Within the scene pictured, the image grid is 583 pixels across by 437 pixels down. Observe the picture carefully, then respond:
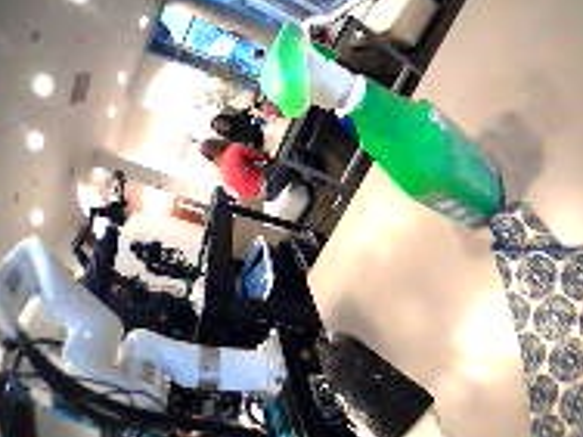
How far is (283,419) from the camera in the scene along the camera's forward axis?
1.332 ft

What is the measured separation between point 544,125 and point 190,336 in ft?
4.454

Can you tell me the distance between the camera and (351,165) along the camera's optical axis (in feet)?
4.746

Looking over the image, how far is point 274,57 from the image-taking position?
0.131 meters

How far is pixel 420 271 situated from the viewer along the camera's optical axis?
28.9cm

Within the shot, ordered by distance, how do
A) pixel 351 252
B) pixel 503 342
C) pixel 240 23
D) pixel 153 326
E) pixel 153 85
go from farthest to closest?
pixel 153 85, pixel 240 23, pixel 153 326, pixel 351 252, pixel 503 342

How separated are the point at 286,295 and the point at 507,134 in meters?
0.818

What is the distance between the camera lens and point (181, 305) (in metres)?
1.067

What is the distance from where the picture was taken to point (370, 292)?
366 millimetres

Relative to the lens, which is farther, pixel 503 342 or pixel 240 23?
pixel 240 23

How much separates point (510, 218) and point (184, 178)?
6615 mm

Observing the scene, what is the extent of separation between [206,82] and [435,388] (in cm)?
657.4

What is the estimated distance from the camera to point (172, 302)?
1.032 m

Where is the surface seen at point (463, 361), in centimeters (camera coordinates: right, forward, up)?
(18.6, 19.4, -16.7)

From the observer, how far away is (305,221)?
7.151 ft

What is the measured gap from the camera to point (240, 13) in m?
4.154

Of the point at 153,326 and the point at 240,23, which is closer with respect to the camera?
the point at 153,326

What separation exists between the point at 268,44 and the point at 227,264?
5540mm

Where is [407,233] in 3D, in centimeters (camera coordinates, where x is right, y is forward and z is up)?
(17.5, 32.7, -2.5)

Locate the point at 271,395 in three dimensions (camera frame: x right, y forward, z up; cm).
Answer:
(-6.1, 45.1, -38.9)

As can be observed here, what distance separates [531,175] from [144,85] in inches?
269.56

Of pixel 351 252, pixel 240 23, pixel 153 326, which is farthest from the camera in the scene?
pixel 240 23

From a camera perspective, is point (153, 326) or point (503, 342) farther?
point (153, 326)
